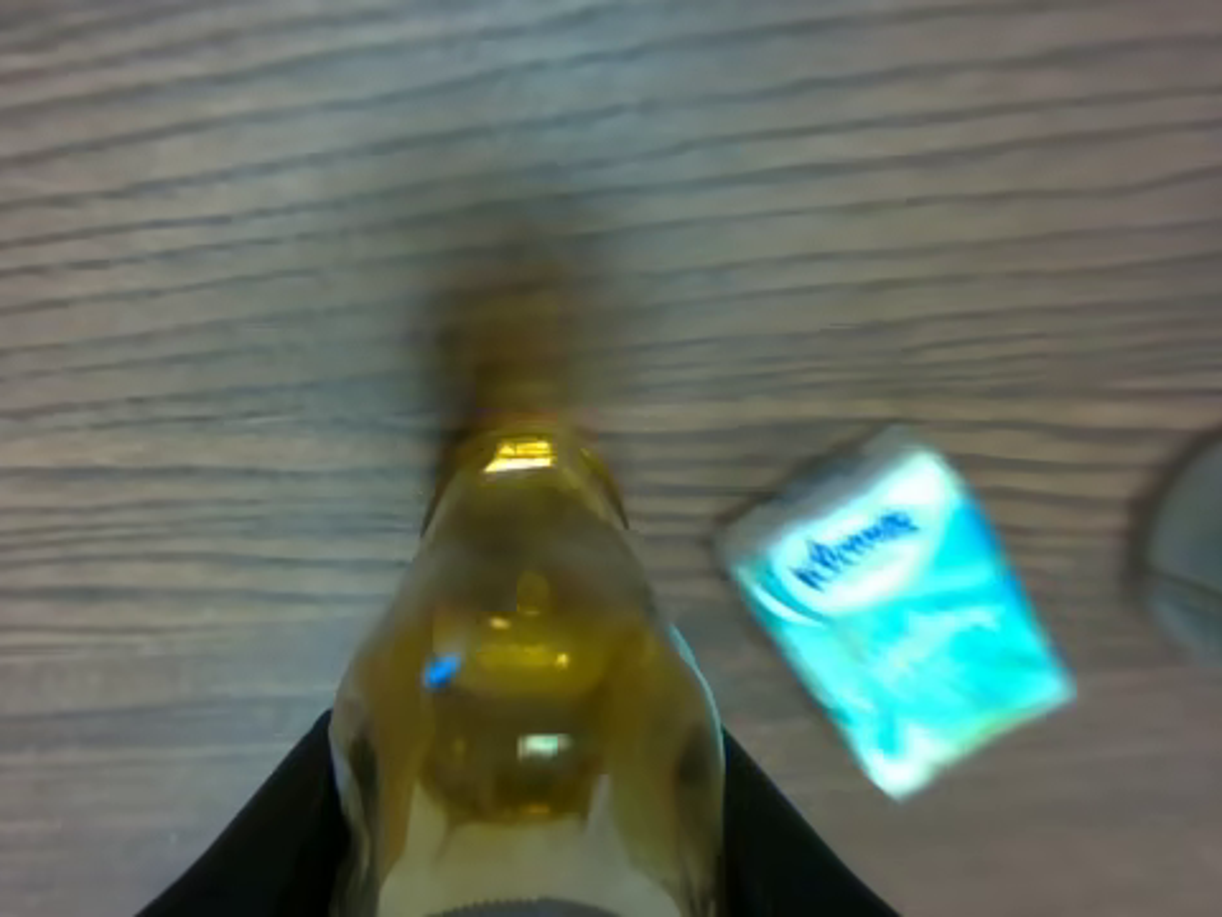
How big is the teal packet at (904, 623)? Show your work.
Physical size ≈ 7.8 cm
Opposite edges: (815, 473), (978, 747)
Apparent size = sqrt((978 - 815)^2 + (747 - 473)^2) = 319 px
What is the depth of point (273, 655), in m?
0.208
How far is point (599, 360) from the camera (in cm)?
19.4
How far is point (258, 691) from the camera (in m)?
0.211
